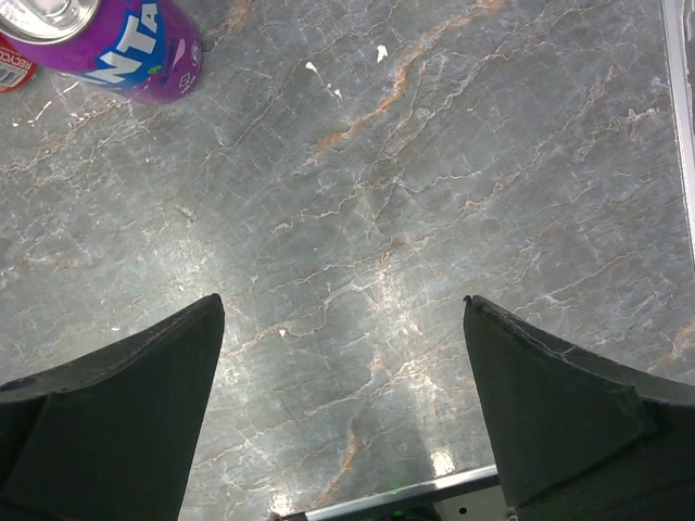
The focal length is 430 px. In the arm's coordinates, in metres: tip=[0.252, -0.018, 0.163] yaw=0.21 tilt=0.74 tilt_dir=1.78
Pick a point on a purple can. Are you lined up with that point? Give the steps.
Purple can: pixel (134, 48)
Where the gripper would land if it went straight down: (342, 253)
Error right in the image ≈ -0.097 m
Error up in the image ≈ 0.109 m
Image right, in the arm's axes = (cos(yaw), sin(yaw)) = (cos(0.21), sin(0.21)) = (0.978, 0.208)
Image up, in the arm's axes = (-sin(yaw), cos(yaw)) = (-0.208, 0.978)
Move = error right * image right + error up * image up = -0.097 * (0.978, 0.208) + 0.109 * (-0.208, 0.978) = (-0.118, 0.086) m
Goal = tip + move = (0.252, -0.018) + (-0.118, 0.086) = (0.134, 0.068) m
Distance to move = sqrt((-0.118)^2 + 0.086^2) = 0.146 m
Lined up (within 0.02 m)? 0.146 >= 0.02, so no
